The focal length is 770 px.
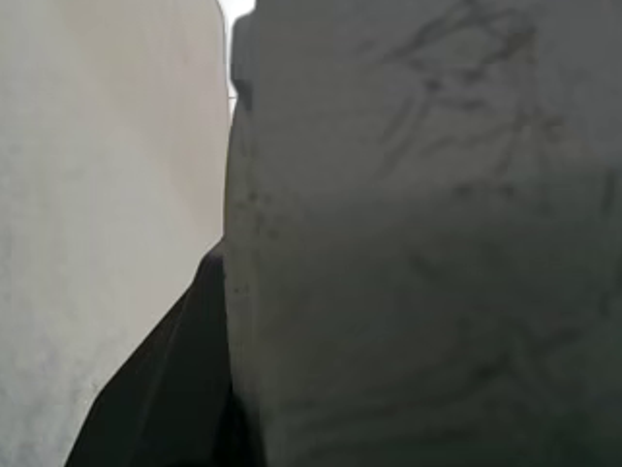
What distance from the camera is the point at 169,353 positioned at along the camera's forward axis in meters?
0.076

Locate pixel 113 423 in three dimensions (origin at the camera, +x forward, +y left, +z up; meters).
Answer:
(0.070, 0.017, -0.017)

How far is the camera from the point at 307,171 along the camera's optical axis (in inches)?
2.50

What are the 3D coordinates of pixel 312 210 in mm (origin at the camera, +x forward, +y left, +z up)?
(63, 0, 2)

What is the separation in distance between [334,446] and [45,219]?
10.43 inches

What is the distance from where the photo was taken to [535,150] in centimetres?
6.1

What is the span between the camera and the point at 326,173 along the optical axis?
6.3cm

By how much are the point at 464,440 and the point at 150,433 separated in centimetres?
2.6

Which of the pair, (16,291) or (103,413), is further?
(16,291)

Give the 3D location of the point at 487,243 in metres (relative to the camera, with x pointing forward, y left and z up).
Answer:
(0.060, -0.014, -0.001)

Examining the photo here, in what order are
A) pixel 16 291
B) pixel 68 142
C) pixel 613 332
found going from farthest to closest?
pixel 68 142 → pixel 16 291 → pixel 613 332

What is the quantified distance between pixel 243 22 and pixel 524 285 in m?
0.037

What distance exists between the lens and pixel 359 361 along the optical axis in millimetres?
62

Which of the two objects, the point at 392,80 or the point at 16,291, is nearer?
the point at 392,80

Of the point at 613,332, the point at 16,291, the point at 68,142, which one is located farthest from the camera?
the point at 68,142

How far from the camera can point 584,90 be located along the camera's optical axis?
62 millimetres

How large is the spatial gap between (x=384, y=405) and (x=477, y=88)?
2.8 centimetres

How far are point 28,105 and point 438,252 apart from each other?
0.905 ft

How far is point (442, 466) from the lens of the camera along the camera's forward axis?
0.200 ft

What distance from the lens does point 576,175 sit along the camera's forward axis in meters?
0.060

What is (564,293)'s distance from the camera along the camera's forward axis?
0.195 feet

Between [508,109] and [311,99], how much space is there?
17mm

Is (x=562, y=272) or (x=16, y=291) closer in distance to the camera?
(x=562, y=272)
